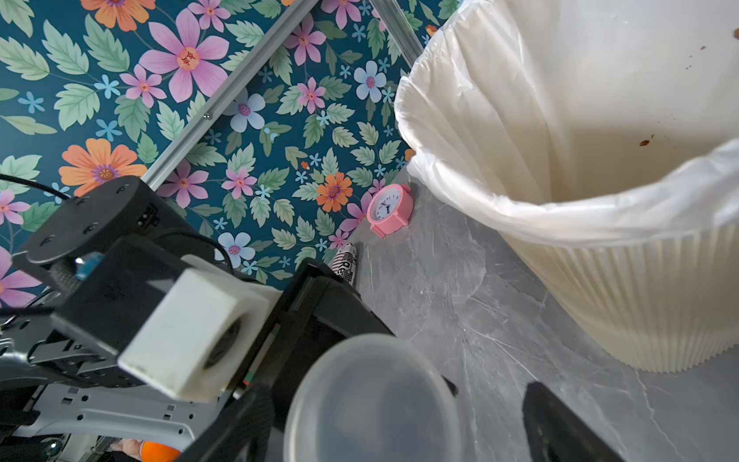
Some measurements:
point (214,165) distance to camera: 660 millimetres
viewer distance to point (46,156): 549 millimetres
deeper object, point (446,197) vs point (696,375): point (696,375)
estimated depth of point (579,116): 298 millimetres
range to point (125,428): 350 millimetres
measured depth of point (711,279): 136 millimetres
line length point (446,197) to point (46,156): 717 millimetres
